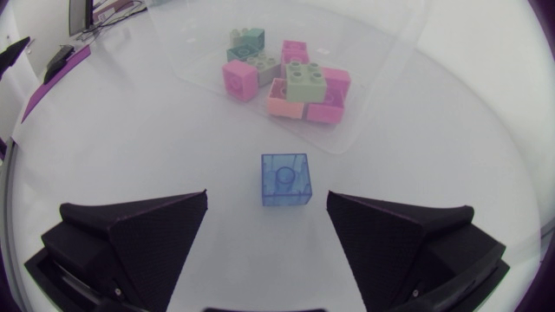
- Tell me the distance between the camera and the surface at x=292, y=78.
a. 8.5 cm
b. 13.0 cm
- b.
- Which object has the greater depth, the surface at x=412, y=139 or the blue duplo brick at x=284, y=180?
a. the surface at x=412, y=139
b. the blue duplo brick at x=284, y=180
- a.
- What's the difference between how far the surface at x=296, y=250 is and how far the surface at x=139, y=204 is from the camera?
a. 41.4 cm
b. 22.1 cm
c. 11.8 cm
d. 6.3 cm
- d.
